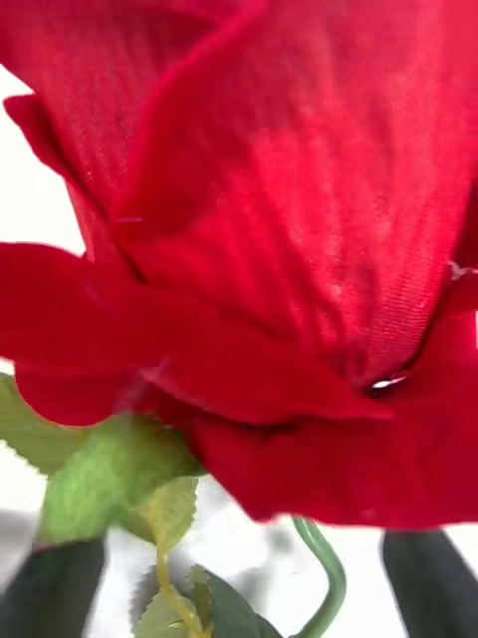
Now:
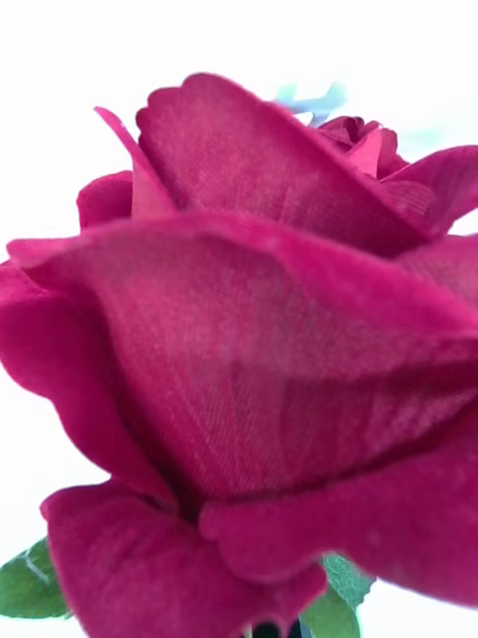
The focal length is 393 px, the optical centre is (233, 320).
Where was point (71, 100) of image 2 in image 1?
out of view
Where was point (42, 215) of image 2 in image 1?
out of view
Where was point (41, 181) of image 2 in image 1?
out of view
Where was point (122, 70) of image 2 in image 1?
out of view
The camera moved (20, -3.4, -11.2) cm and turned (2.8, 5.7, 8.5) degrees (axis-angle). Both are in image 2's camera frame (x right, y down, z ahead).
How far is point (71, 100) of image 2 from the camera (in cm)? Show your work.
In image 1: out of view, so can't triangulate
Estimated depth ~ 21.6 cm
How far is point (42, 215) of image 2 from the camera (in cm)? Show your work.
In image 1: out of view, so can't triangulate
Estimated depth ~ 21.9 cm
